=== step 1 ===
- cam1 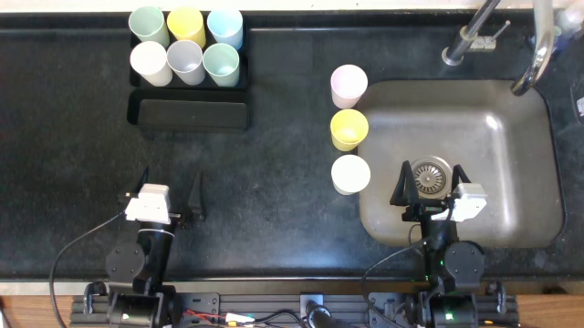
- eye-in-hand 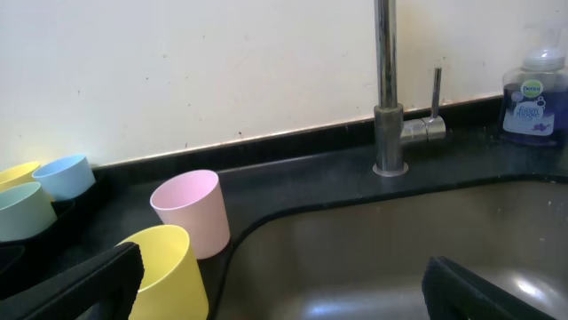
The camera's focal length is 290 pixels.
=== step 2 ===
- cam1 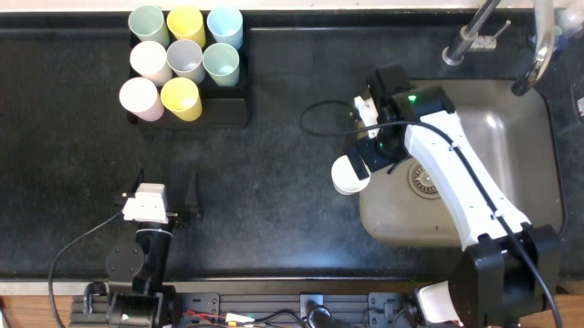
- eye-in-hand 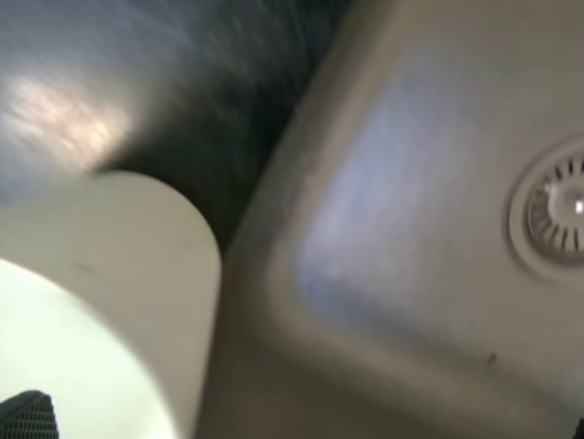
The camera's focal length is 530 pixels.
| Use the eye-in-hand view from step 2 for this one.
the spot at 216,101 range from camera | 155 mm |
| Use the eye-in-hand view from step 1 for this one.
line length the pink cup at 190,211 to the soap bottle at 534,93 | 456 mm |
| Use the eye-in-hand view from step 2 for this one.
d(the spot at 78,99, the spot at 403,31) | 95 mm |
